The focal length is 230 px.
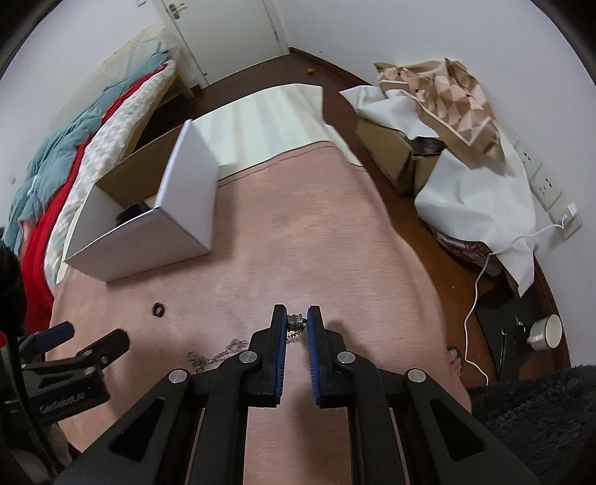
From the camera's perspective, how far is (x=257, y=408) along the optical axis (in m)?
0.13

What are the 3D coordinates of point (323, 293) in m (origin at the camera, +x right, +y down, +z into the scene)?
(0.019, 0.027, 0.155)

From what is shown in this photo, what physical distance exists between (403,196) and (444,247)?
8.30 inches

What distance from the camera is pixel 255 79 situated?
4.742ft

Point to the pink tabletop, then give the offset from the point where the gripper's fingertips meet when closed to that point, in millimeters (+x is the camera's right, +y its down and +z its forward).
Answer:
[298, 231], offset (1, -54, 52)

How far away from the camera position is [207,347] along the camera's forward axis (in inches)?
6.17

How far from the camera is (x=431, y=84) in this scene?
438 mm

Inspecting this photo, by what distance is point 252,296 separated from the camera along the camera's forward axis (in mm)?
167

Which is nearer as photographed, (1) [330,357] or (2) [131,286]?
(1) [330,357]

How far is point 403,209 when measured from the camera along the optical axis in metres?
0.65

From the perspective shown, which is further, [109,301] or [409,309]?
[109,301]

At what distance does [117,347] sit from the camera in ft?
0.40

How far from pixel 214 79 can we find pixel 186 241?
2378 millimetres

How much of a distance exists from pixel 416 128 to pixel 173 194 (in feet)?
2.15

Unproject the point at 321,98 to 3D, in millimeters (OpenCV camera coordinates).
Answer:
(45, -280, 345)

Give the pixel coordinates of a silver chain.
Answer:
[214, 357]

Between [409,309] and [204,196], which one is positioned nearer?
[409,309]

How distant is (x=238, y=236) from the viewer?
0.19 meters

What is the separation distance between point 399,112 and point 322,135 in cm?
50.6
